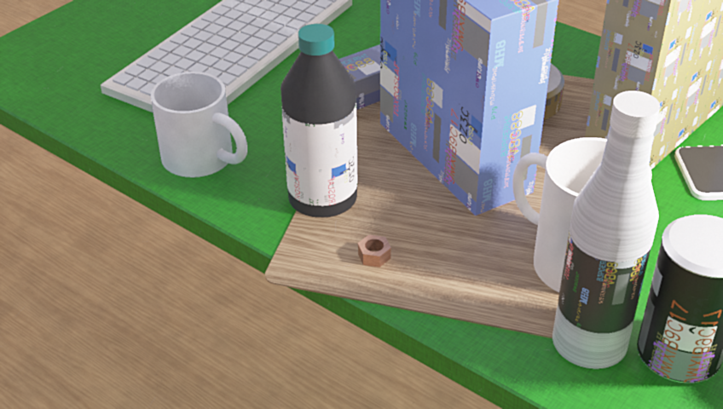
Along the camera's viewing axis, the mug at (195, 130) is 96.8 centimeters out.
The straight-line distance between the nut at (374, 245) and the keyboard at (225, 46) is 36.2 centimeters.
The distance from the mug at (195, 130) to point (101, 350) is 106.5 centimeters.
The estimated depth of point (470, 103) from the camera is 89.1 centimeters.
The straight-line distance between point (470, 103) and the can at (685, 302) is 25.7 centimeters.
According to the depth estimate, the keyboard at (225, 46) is 115.4 centimeters from the camera.
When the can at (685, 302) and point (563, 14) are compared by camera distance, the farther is point (563, 14).
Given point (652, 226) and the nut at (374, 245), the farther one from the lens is the nut at (374, 245).
